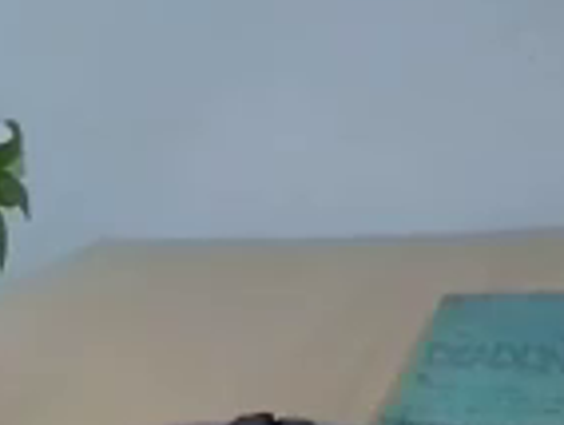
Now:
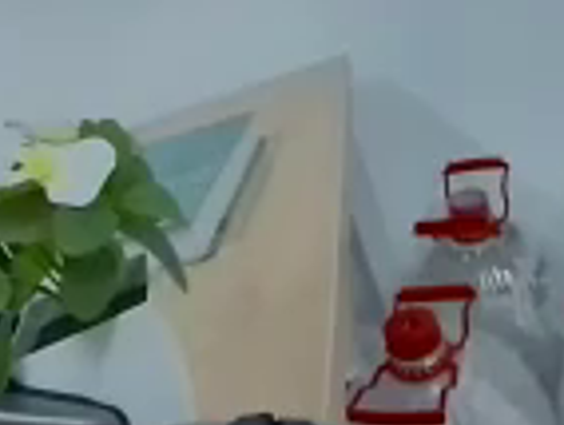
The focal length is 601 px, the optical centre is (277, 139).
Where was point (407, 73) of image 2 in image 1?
out of view
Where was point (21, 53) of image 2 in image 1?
[292, 122]
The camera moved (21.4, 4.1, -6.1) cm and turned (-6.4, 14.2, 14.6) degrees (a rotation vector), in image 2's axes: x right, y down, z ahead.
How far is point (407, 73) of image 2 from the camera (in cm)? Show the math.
Same point in image 1: out of view, so can't triangulate
Depth by eye ~ 91.8 cm
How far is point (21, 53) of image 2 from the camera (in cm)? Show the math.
Same point in image 1: (292, 122)
Lens distortion: too large to triangulate
Depth by eye ~ 101.0 cm
